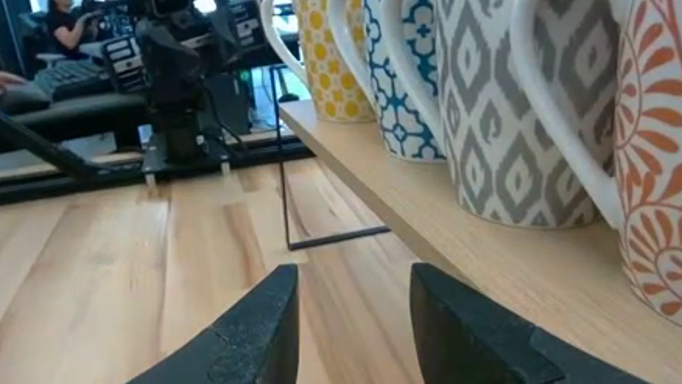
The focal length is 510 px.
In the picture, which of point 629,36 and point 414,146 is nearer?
point 629,36

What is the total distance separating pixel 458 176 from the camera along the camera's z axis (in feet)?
0.726

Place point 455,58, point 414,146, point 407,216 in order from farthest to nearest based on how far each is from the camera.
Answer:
1. point 414,146
2. point 407,216
3. point 455,58

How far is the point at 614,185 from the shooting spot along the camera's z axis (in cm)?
16.0

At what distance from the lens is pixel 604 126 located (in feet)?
0.553

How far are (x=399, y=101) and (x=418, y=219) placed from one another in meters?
0.085

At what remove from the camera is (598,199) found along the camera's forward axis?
0.534 ft

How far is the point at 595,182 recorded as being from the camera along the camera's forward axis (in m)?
0.162

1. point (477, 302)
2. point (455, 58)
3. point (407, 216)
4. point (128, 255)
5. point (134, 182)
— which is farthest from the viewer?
point (134, 182)

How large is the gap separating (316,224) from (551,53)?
0.412 meters

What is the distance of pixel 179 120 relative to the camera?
2.344 feet

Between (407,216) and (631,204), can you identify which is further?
(407,216)

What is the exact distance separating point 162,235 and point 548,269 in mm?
465

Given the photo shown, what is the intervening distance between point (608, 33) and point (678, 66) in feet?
0.127

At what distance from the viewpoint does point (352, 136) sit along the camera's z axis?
34.0 centimetres

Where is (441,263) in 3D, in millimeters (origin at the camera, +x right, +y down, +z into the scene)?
(37, 27, 189)

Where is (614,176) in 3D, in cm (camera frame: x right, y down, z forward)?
(8.8, -0.5, 16.8)

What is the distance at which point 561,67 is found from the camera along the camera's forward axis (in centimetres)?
16.2

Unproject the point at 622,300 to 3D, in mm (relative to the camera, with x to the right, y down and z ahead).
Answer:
(85, 33, 156)

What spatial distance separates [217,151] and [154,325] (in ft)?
1.313

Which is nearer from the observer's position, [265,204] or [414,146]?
[414,146]

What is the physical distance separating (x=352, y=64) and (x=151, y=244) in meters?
0.337

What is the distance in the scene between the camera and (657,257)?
5.83 inches
